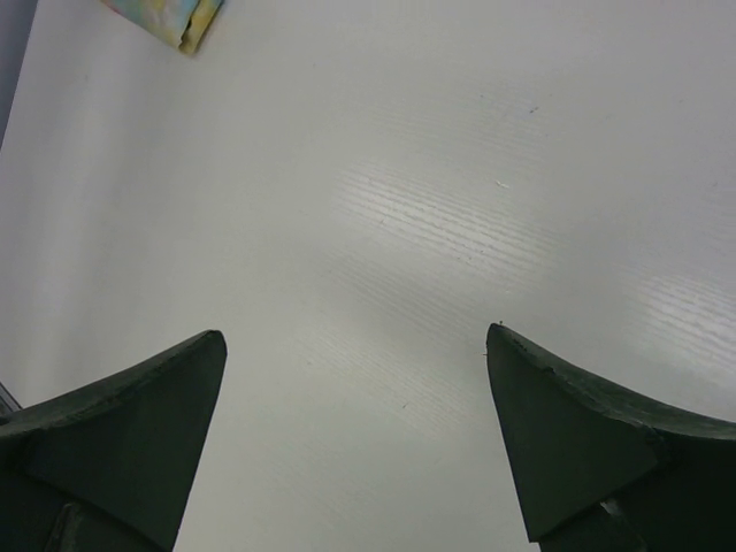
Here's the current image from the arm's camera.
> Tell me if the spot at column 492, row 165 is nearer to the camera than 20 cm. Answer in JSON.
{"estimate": false}
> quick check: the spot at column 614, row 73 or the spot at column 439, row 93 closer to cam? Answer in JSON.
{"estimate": "spot at column 614, row 73"}
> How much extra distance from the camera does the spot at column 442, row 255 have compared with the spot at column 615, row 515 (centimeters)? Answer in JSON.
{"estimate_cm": 24.0}
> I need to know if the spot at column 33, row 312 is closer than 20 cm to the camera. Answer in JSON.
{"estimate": false}
